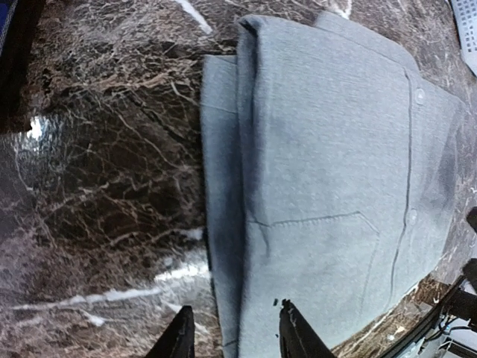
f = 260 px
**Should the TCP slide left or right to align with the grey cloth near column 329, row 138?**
Right!

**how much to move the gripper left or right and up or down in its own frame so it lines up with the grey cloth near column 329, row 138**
Shift 4.4 centimeters right and 5.8 centimeters up.

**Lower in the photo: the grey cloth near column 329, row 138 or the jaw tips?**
In the photo, the jaw tips appear lower than the grey cloth near column 329, row 138.

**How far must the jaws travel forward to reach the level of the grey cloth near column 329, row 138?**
That'd be 5.3 centimeters.

